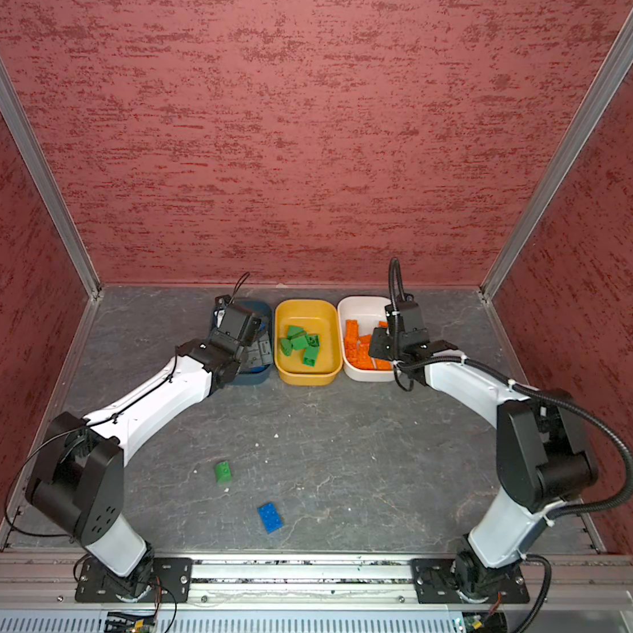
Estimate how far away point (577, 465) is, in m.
0.493
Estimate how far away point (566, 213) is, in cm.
95.3
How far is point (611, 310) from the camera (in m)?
0.824
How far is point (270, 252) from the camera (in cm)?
116.8
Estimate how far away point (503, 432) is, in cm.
50.9
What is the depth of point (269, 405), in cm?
99.9
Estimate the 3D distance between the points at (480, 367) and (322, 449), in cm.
43.4
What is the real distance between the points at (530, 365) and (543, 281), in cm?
22.3
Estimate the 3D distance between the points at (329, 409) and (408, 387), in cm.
23.6
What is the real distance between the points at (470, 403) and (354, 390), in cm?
43.7
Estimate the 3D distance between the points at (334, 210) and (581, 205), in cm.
54.1
